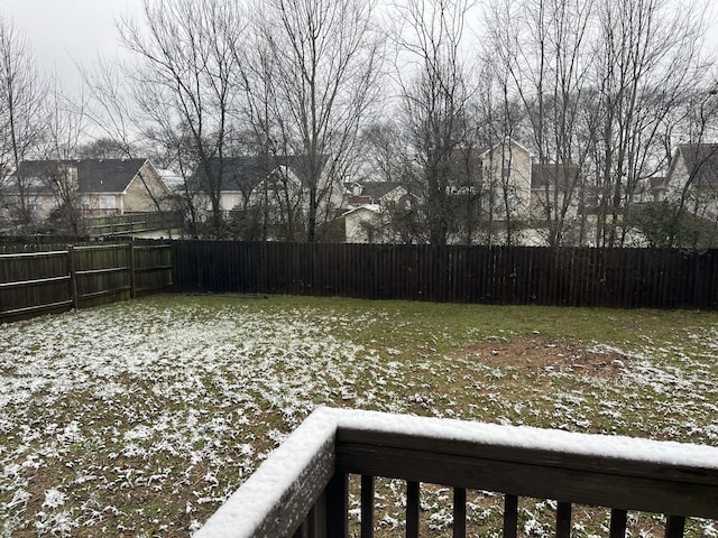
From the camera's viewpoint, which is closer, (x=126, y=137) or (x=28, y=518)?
(x=28, y=518)

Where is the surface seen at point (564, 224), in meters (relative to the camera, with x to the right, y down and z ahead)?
(5.31, -1.14, 11.09)

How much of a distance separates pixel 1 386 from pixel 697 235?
1233 cm

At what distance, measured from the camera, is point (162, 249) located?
1223cm

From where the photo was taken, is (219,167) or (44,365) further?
(219,167)

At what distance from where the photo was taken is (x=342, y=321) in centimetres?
838

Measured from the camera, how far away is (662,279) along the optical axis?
368 inches

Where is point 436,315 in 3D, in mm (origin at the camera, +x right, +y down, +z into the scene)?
(1628, 972, 8984)

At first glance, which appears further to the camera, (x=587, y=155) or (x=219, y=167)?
(x=219, y=167)

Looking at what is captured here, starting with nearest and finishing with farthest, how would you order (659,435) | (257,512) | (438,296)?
(257,512) < (659,435) < (438,296)

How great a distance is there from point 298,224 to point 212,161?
11.9 feet

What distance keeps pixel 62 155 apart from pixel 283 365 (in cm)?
1586

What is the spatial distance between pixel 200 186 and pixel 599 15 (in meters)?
12.1

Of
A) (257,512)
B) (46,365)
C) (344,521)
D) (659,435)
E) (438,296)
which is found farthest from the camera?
(438,296)

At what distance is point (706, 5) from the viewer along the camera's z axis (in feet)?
32.0

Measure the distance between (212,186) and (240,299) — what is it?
4.45 metres

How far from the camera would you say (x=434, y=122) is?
38.7ft

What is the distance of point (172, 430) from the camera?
149 inches

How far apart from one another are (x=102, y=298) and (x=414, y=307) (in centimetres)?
732

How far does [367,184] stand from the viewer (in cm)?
1888

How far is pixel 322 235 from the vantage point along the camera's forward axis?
13562 mm

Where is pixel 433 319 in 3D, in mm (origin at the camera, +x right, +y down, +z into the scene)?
(1472, 1007, 8492)

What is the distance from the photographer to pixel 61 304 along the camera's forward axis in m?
9.02
